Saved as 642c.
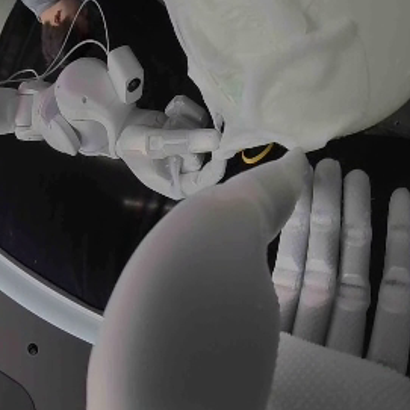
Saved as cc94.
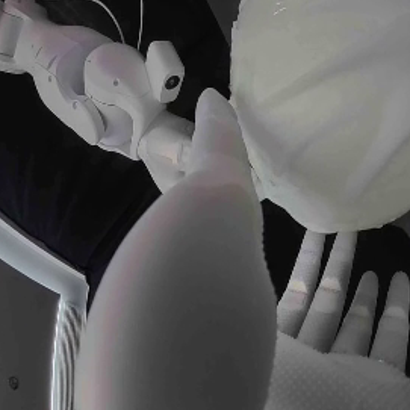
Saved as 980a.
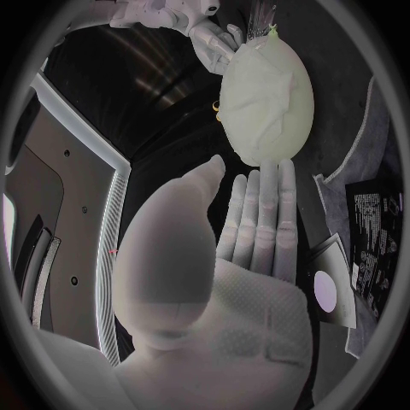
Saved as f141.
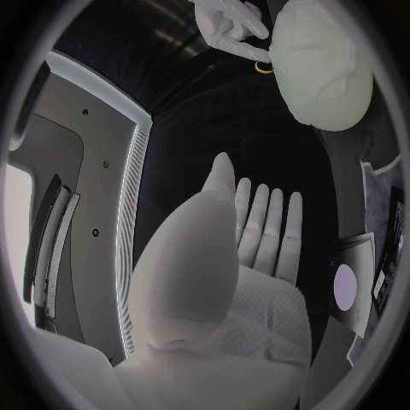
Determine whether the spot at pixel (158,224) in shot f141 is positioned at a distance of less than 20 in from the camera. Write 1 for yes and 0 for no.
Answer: 0
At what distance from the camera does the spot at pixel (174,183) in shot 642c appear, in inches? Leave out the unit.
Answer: 10.2
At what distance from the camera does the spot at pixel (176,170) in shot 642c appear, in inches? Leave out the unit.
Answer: 10.0
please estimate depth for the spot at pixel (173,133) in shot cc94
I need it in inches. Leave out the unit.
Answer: 8.4
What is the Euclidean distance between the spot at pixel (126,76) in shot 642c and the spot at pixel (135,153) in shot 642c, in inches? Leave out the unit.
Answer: 2.9
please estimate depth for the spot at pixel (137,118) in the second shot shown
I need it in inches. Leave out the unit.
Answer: 8.2
